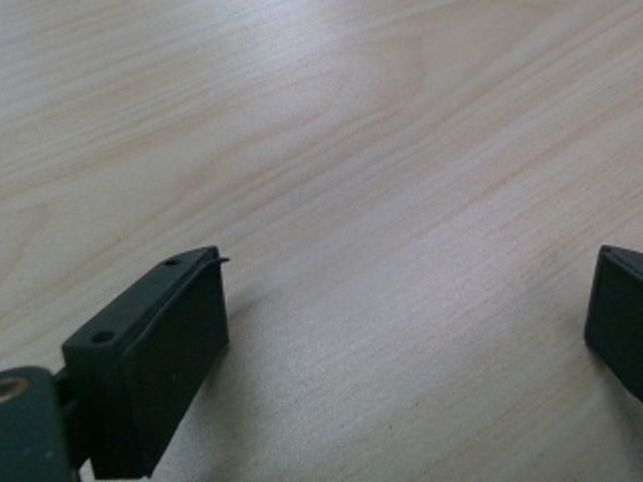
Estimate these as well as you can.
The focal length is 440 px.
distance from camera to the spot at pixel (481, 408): 9.4 centimetres.
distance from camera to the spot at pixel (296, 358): 10.4 centimetres.
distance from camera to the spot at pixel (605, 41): 14.4 centimetres.
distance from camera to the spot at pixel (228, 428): 9.8 centimetres.
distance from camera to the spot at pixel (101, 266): 12.0 centimetres.
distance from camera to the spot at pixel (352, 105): 13.9 centimetres.
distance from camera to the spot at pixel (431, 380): 9.8 centimetres.
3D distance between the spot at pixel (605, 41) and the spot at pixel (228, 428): 17.0 centimetres.
